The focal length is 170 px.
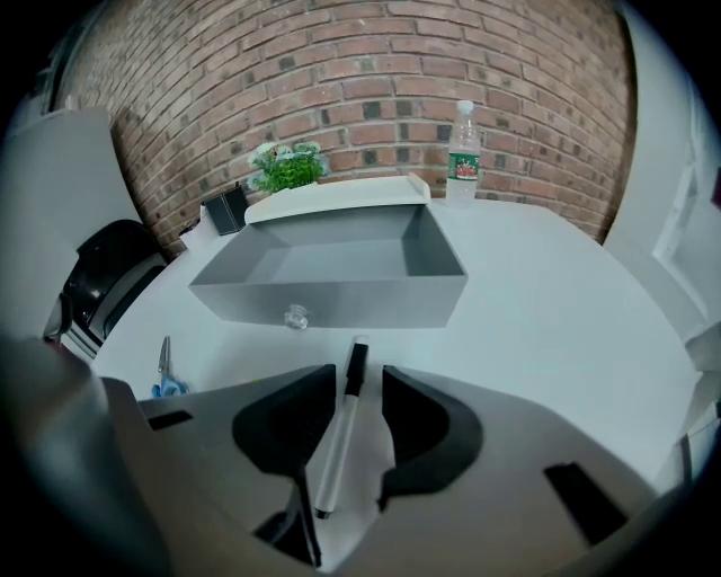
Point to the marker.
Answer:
[335, 451]

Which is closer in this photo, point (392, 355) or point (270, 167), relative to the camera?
point (392, 355)

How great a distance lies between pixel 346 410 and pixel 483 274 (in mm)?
191

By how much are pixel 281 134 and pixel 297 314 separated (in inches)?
19.03

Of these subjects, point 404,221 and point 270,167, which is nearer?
point 404,221

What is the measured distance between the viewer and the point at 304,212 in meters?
0.193

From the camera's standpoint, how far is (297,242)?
0.791ft

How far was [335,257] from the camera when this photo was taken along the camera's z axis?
214mm

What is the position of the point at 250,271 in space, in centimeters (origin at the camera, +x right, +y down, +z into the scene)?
(-15.5, -2.0, 21.1)

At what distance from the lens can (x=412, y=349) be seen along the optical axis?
120 mm

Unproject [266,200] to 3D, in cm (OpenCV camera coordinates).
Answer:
(-15.6, -13.8, 23.8)

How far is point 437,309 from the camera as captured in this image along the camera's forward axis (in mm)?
114

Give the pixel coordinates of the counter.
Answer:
(563, 316)

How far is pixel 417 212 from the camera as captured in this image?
193mm

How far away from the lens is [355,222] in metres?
0.212

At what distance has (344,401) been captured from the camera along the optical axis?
97 millimetres

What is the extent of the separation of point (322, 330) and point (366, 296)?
0.058 metres

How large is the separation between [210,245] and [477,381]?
24.15 inches

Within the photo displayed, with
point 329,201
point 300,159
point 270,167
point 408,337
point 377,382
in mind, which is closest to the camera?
point 377,382
